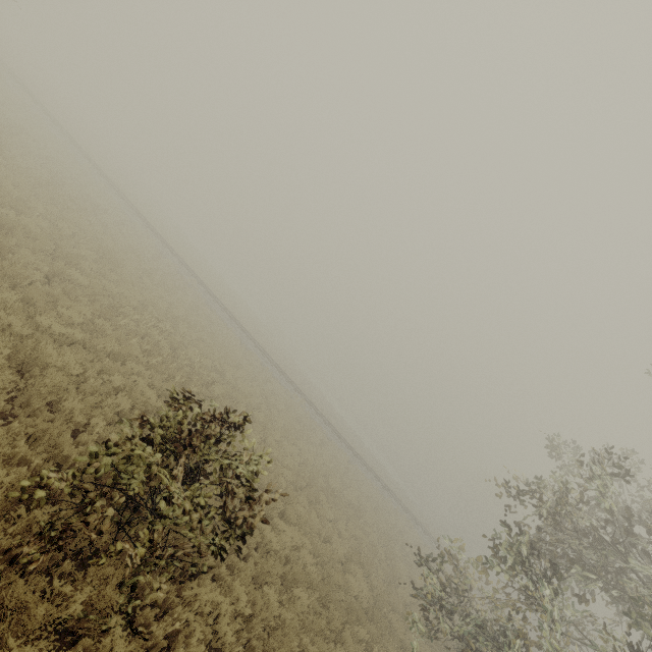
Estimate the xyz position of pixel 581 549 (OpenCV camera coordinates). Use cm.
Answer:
(741, 649, 947)

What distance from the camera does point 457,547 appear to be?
1148cm

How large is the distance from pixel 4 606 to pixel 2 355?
4186mm

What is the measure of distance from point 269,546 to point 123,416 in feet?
17.5

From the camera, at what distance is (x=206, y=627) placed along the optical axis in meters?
5.83

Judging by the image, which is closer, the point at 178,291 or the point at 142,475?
the point at 142,475

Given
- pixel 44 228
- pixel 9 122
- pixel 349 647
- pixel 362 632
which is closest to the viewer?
pixel 349 647

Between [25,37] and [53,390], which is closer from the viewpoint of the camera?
[53,390]

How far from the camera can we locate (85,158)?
2755cm

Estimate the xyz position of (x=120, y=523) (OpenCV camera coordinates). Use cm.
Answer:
(-336, 323, 534)

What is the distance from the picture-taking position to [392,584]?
15.5 meters

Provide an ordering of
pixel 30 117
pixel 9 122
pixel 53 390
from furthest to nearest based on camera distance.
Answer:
pixel 30 117 > pixel 9 122 > pixel 53 390

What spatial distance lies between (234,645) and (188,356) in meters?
9.82

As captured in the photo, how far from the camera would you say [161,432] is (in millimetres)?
5090

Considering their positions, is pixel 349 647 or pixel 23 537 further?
pixel 349 647

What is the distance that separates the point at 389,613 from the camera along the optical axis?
12375 millimetres

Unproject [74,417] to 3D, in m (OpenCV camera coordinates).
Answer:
(-5.15, 1.87, 6.69)

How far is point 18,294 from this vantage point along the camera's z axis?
7.54 m

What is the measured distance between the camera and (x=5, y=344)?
6.39m

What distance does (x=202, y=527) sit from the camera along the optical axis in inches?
184
